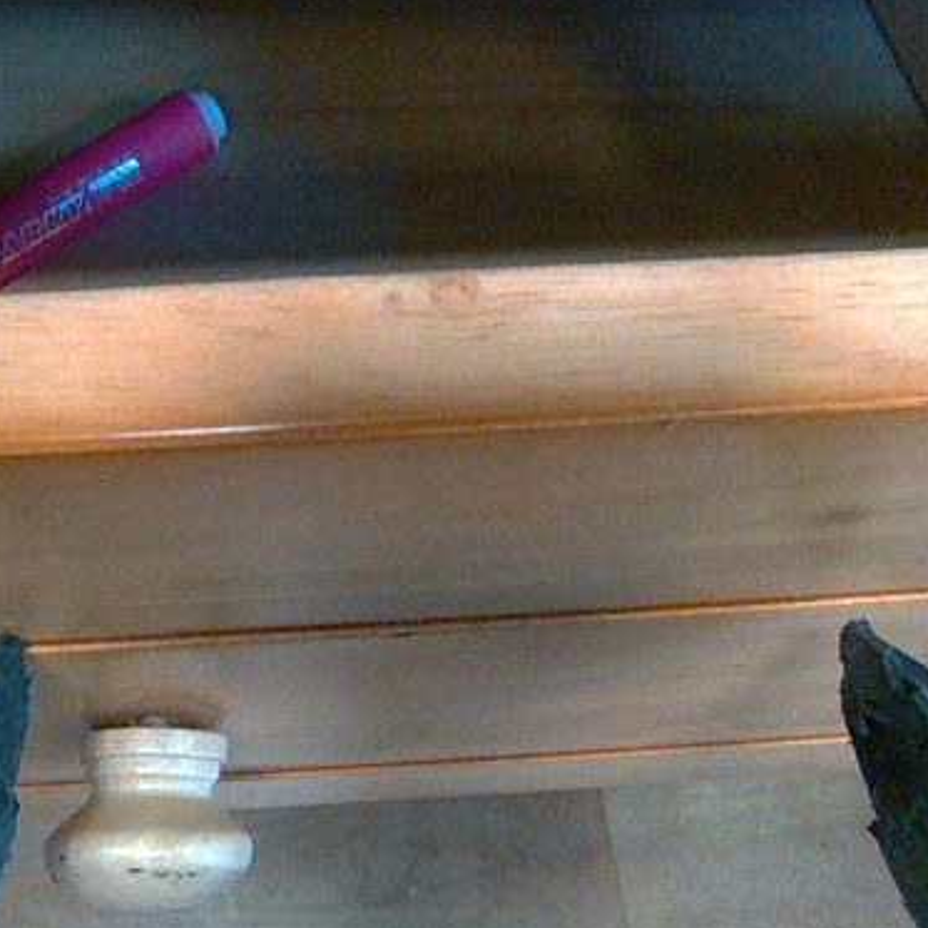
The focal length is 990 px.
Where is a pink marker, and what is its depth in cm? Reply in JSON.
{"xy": [43, 202], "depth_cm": 20.4}
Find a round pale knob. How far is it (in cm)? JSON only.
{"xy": [153, 814], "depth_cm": 10.4}
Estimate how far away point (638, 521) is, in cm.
8.1
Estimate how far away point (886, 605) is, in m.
0.100
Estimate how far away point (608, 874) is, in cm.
41.8
